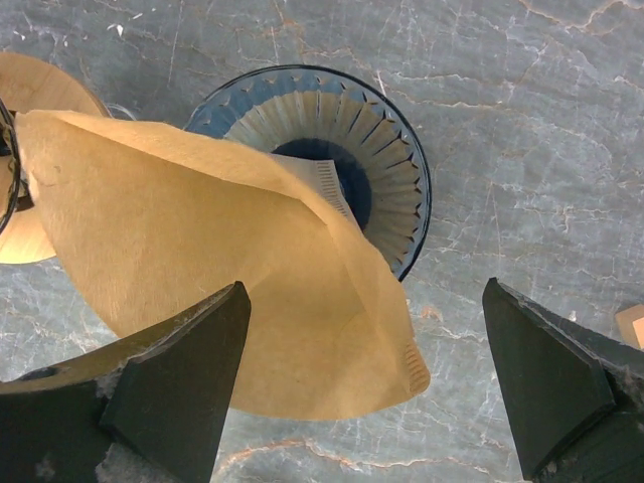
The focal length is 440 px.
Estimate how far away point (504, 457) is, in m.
0.382
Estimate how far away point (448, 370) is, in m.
0.372
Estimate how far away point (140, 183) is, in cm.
12.7
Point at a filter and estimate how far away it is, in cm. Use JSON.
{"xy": [299, 111], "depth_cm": 17.0}
